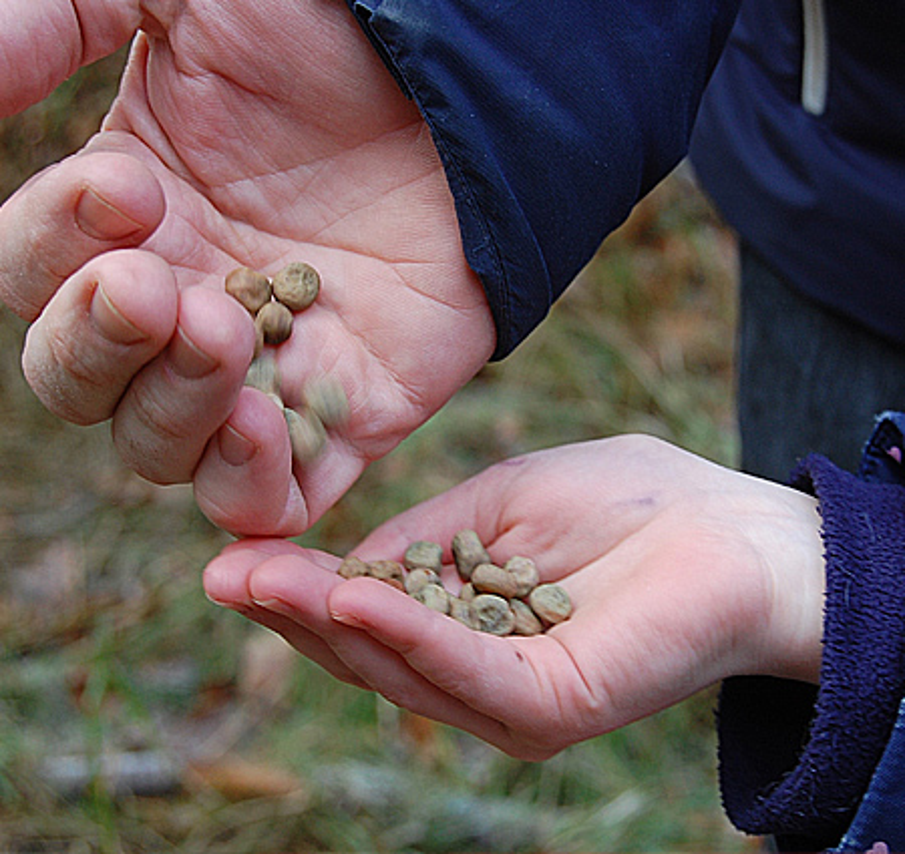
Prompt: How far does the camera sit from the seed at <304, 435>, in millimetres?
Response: Around 384 millimetres.

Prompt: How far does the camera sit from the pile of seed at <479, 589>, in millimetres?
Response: Around 402 millimetres.

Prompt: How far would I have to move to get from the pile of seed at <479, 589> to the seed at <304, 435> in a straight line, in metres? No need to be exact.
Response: Somewhere around 0.06 metres.

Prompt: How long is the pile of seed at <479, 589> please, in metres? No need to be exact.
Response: around 0.06 metres

